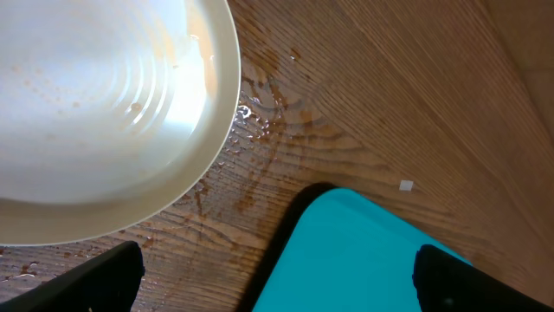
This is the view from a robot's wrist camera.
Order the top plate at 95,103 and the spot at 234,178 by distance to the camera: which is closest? The top plate at 95,103.
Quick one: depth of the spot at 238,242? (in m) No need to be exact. 0.24 meters.
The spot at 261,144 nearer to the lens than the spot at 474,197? Yes.
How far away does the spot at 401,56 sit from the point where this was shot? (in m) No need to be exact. 0.30 meters.
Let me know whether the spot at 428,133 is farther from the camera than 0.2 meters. Yes.
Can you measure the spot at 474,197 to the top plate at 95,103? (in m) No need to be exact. 0.52 meters.
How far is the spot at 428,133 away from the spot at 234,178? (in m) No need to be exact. 0.26 meters.
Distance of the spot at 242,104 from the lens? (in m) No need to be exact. 0.22 meters.
